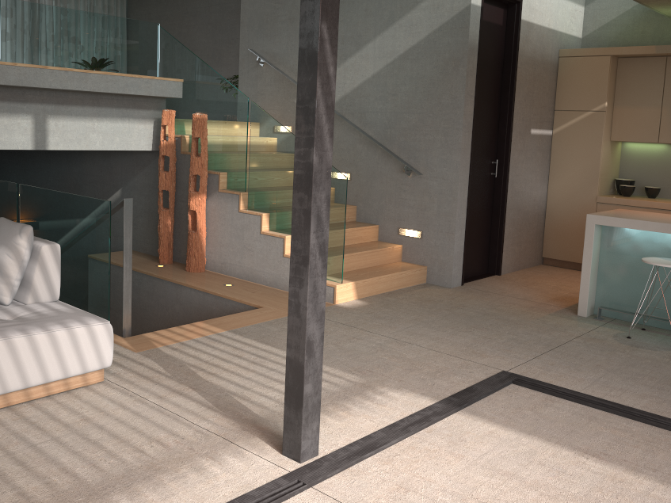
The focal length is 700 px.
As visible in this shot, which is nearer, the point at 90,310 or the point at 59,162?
the point at 90,310

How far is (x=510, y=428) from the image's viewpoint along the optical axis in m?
3.83

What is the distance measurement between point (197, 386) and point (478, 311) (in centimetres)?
291

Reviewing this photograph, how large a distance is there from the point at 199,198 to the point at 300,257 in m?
4.13

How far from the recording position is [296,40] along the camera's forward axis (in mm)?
8069

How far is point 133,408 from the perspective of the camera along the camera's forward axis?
379 centimetres

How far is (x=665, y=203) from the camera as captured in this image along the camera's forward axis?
24.8 ft

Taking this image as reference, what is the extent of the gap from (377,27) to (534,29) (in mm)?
1761

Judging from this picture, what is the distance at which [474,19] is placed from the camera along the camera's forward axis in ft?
21.8

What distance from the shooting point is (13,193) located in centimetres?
562

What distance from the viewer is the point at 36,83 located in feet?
20.1

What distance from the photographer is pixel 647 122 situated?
779 centimetres

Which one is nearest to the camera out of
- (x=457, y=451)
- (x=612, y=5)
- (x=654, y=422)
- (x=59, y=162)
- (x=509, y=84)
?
(x=457, y=451)

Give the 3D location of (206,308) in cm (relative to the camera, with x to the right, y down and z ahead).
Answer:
(-120, 53, 651)

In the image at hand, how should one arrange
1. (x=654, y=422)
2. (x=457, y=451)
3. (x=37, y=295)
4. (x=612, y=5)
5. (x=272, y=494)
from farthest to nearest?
(x=612, y=5)
(x=37, y=295)
(x=654, y=422)
(x=457, y=451)
(x=272, y=494)

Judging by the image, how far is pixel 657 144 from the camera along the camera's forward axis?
812cm

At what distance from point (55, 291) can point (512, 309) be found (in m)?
3.87

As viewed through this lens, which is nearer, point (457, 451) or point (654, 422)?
point (457, 451)

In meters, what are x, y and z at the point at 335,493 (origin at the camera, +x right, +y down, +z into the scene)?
(0.00, 1.04, 3.07)

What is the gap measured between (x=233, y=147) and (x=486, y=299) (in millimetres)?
2894

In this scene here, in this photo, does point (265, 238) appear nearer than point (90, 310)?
No

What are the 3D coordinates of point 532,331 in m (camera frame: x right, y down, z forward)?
(1.57, 0.63, 5.65)

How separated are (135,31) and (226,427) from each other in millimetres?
4855
